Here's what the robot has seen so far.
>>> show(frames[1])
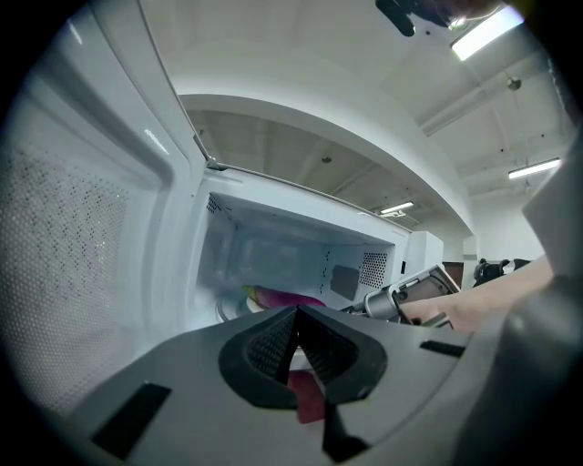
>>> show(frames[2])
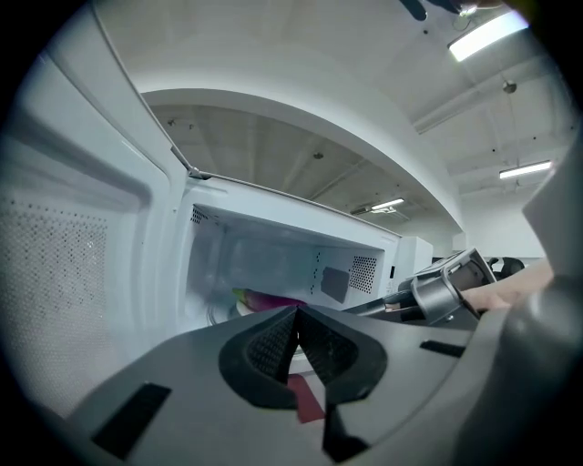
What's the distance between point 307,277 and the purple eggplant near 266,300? 21 centimetres
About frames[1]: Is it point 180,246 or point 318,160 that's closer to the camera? point 180,246
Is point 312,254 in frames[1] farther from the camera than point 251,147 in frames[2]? no
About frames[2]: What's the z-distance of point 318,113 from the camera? 102 centimetres
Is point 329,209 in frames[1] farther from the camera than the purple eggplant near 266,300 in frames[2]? no
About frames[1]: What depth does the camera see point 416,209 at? 323 centimetres
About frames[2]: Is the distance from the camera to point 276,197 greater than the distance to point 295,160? no
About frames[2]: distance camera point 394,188 298 centimetres
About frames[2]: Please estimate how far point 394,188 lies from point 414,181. 184 centimetres
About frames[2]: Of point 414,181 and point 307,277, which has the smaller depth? point 307,277
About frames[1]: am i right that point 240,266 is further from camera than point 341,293 yes
